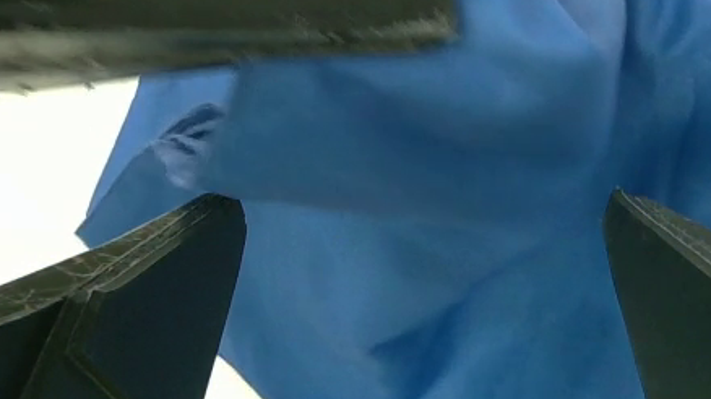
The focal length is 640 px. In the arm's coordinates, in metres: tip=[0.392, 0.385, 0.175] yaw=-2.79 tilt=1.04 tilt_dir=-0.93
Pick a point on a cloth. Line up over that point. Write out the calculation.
Cloth: at (424, 317)
Spot straight below the gripper: (569, 193)
Gap right in the image ≈ -0.056 m
Gap up in the image ≈ -0.054 m
Image right, in the arm's axes = (cos(yaw), sin(yaw)) = (cos(-2.79), sin(-2.79)) = (-0.939, -0.344)
Image up, in the arm's axes = (-sin(yaw), cos(yaw)) = (0.344, -0.939)
Move = gap right × image right + gap up × image up = -0.056 × (-0.939, -0.344) + (-0.054) × (0.344, -0.939) = (0.034, 0.070) m
Goal = tip + move = (0.392, 0.385) + (0.034, 0.070) = (0.426, 0.455) m
Length of the move = √(0.034² + 0.070²) = 0.078 m
Lined up before moving (within 0.02 m)? 0.078 ≥ 0.02, so no
